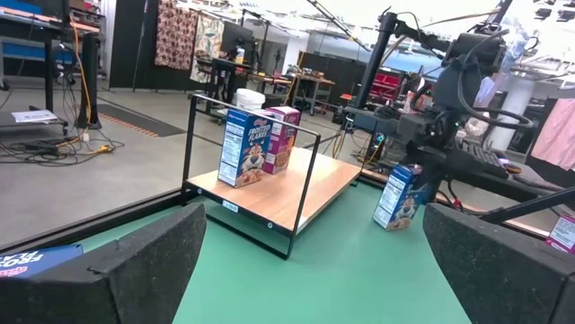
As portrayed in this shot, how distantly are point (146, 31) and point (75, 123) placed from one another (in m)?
1.720

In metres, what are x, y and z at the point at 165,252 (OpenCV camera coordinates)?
(-0.034, 0.024, 0.079)

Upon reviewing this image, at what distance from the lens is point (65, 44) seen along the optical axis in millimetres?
2582

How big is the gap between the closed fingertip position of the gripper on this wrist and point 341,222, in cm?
43.7

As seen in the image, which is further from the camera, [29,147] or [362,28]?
[362,28]

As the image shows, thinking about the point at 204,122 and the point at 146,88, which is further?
the point at 146,88

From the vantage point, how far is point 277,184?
507 mm

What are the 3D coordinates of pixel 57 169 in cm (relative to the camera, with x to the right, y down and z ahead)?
(-169.3, 3.4, 210.0)

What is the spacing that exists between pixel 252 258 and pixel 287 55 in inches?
162.38

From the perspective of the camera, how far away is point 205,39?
13.245 ft

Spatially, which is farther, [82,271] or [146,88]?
[146,88]

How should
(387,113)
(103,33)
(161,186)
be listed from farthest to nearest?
(103,33)
(161,186)
(387,113)

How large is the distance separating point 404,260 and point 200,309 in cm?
31.8

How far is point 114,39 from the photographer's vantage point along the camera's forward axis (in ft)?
12.416

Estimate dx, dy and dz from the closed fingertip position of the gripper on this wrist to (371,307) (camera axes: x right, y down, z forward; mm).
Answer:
(86, 149, 233)

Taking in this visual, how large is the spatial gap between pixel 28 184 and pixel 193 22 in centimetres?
318.7

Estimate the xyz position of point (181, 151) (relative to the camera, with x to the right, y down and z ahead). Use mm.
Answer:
(-1068, -130, 2847)

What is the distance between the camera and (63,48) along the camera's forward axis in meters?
2.595

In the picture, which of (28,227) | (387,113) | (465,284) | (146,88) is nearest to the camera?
(465,284)

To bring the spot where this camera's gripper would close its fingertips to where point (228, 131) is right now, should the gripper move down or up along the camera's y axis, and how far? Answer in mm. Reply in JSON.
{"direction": "up", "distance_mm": 70}

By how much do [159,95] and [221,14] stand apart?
1623 mm

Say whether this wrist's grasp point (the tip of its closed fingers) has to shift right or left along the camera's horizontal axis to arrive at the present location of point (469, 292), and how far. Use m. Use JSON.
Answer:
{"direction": "right", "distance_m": 0.042}

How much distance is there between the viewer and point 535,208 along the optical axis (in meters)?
0.630

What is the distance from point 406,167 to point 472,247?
465mm

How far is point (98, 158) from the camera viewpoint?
2.374 metres

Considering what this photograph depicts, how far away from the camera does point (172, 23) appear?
13.244ft

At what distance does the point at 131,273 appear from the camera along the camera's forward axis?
0.065m
